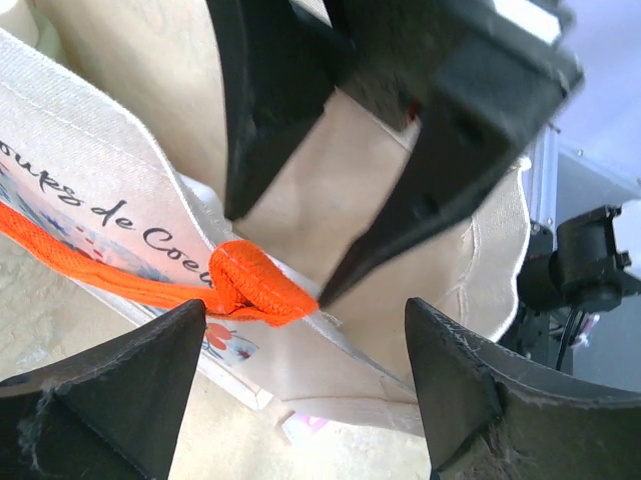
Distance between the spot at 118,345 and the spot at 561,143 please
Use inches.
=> 27.0 in.
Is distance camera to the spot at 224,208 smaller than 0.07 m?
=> No.
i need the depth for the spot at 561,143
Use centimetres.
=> 60.5 cm.
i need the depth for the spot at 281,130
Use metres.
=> 0.162 m.
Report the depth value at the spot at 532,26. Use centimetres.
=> 7.6 cm.
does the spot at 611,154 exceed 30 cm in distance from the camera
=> Yes.
